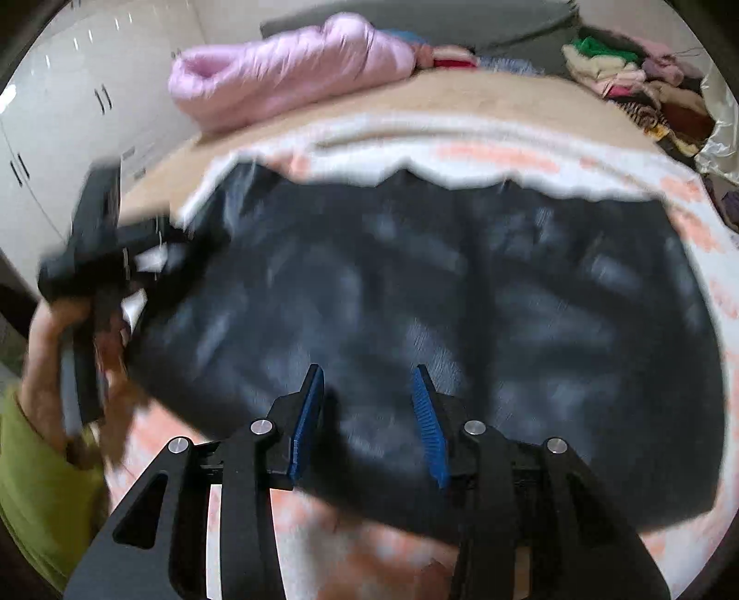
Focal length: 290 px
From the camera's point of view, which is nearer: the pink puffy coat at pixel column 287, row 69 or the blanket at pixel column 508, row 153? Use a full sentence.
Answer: Looking at the pink puffy coat at pixel column 287, row 69 and the blanket at pixel column 508, row 153, the camera sits closer to the blanket.
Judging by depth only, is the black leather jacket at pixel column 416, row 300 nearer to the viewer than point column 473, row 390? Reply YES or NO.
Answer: NO
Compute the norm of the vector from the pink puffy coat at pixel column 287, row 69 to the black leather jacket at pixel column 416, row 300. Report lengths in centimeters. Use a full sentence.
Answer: The Euclidean distance from the pink puffy coat at pixel column 287, row 69 to the black leather jacket at pixel column 416, row 300 measures 88.7 centimeters.
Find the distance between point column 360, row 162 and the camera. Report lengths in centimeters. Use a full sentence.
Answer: In camera coordinates, point column 360, row 162 has a depth of 36.0 centimeters.
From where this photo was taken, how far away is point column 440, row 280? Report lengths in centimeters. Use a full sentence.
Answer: In this image, the depth of point column 440, row 280 is roughly 17.1 centimeters.
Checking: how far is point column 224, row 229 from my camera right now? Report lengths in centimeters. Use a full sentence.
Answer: In this image, the depth of point column 224, row 229 is roughly 24.1 centimeters.
